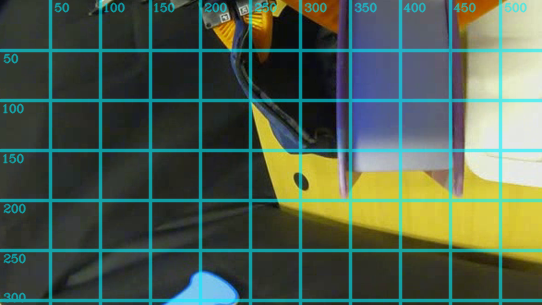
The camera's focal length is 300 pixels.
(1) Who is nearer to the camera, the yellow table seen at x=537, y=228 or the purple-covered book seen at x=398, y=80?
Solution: The purple-covered book
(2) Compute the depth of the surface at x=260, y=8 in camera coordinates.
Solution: 0.305 m
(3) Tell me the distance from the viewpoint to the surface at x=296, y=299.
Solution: 0.365 m
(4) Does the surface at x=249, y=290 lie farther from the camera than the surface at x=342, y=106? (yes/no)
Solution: Yes
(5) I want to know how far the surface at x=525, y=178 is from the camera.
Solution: 0.188 m
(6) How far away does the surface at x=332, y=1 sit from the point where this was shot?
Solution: 0.101 m
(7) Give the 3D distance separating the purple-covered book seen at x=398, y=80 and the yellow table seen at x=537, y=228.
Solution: 0.470 m
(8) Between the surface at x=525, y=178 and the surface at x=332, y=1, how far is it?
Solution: 0.240 m
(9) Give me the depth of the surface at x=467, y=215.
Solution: 0.411 m
